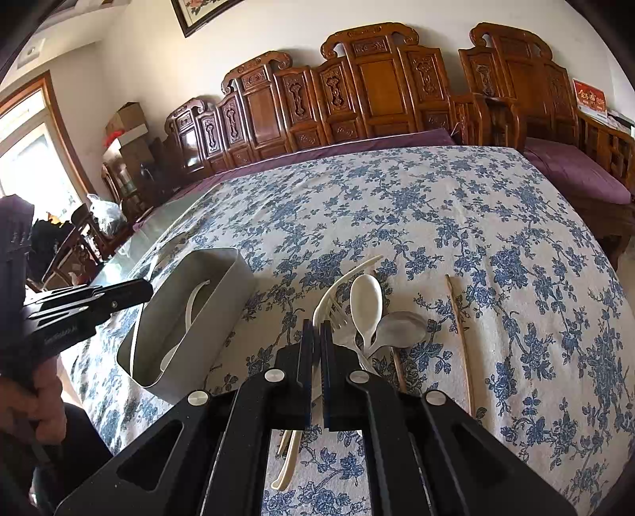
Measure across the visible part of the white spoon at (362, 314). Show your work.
Real size ≈ 3.0 cm
Edges: (351, 314), (381, 314)
Apparent size = 381 - 351 = 30 px
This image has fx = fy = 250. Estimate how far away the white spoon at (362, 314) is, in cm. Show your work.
Depth = focal length · real size / apparent size = 250 · 3.0 / 30 = 25.0 cm
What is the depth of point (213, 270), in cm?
35.9
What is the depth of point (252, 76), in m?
1.110
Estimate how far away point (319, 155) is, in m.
1.076
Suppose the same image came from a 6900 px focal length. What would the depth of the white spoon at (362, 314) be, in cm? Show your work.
Depth = focal length · real size / apparent size = 6900 · 3.0 / 30 = 690.0 cm
